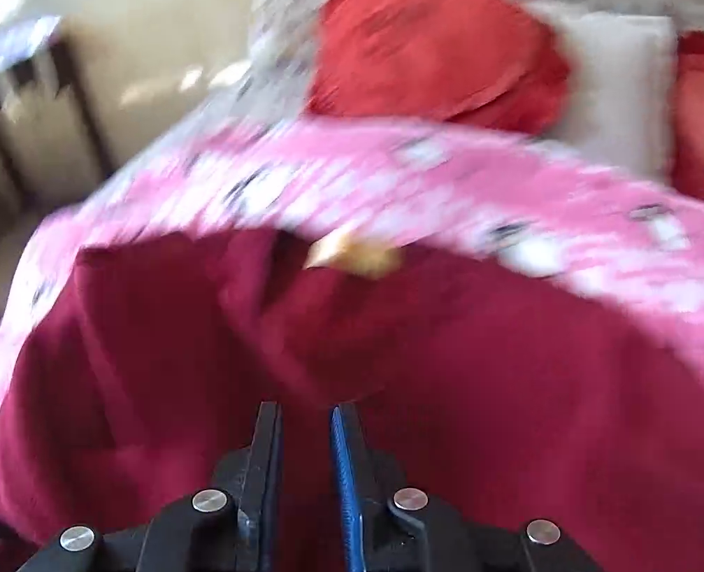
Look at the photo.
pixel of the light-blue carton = Light-blue carton not visible
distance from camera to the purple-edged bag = No purple-edged bag in view
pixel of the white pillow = x=617, y=77
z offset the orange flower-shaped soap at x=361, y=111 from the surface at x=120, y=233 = Not in view
